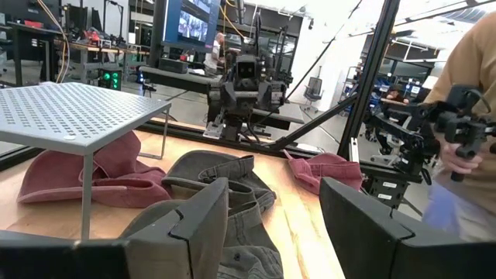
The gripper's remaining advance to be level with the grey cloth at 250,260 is 148 mm.
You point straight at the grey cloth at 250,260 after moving 10 mm to the left and 190 mm down.
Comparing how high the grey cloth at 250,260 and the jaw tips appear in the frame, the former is lower.
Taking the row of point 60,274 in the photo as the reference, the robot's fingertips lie above it.
